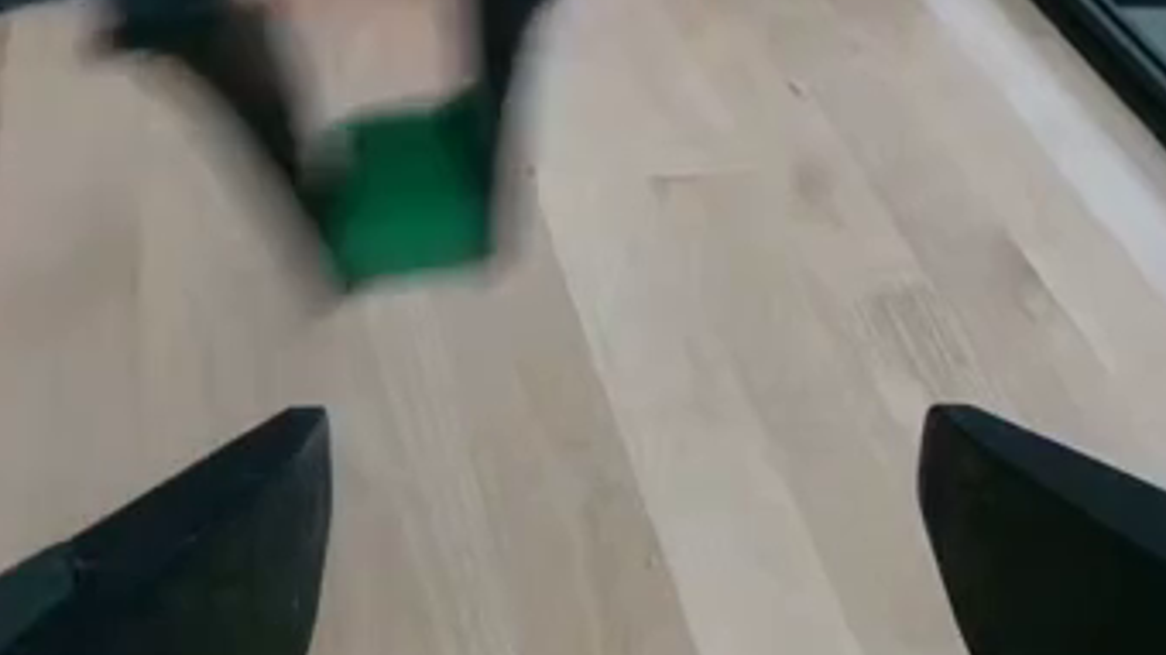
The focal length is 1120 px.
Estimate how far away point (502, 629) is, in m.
0.281
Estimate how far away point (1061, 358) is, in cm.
38.1
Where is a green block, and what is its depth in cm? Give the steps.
Location: (409, 207)
Edge pixels: (330, 203), (489, 178)
Apparent size = sqrt((489 - 330)^2 + (203 - 178)^2) = 161 px
Physical size: about 3.5 cm
Distance = focal length * physical size / apparent size = 1120 * 3.5 / 161 = 24.3 cm
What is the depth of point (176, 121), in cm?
39.1
